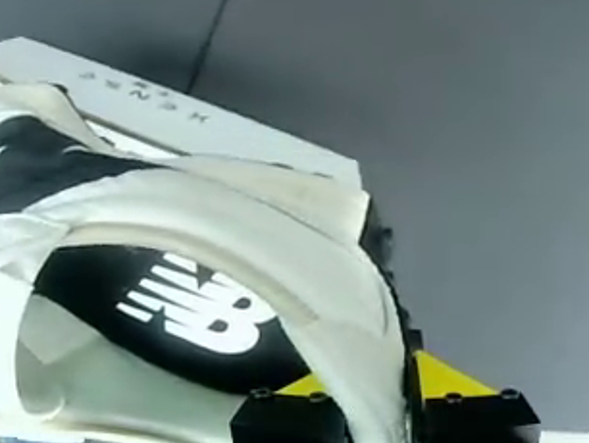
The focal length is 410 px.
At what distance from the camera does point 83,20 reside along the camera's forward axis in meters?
0.306

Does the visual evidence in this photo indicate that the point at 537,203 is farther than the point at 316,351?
Yes

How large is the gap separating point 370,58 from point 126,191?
262 mm

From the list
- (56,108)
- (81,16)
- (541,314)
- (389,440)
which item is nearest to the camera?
(389,440)

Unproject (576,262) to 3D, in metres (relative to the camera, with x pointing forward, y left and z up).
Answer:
(0.377, -0.313, -0.052)

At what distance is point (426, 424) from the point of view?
7.7 cm

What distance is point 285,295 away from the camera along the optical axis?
0.302 feet

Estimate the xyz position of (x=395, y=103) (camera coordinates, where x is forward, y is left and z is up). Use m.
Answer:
(0.318, -0.081, 0.098)

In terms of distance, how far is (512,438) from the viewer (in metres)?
0.067

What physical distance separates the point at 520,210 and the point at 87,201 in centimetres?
37.6

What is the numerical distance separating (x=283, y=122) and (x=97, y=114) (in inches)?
6.12

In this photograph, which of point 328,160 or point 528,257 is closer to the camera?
point 328,160

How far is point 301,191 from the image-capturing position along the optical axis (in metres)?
0.129

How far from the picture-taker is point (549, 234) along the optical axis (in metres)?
0.363

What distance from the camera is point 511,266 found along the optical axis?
0.386 meters

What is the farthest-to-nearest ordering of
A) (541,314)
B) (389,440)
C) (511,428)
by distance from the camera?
(541,314)
(389,440)
(511,428)

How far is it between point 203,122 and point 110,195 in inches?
8.38

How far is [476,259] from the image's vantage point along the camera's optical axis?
0.385m

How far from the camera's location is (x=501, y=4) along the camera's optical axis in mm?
265

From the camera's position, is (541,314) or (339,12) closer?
(339,12)

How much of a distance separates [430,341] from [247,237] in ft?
1.357

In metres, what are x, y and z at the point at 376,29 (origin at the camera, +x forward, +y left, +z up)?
(0.291, -0.059, 0.151)

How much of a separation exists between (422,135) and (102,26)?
12.03 inches
